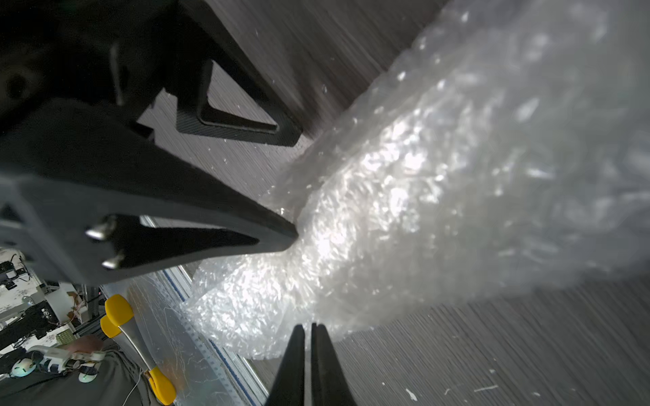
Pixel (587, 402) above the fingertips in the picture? no
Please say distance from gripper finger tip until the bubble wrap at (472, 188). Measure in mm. 77
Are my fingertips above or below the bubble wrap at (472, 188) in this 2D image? below
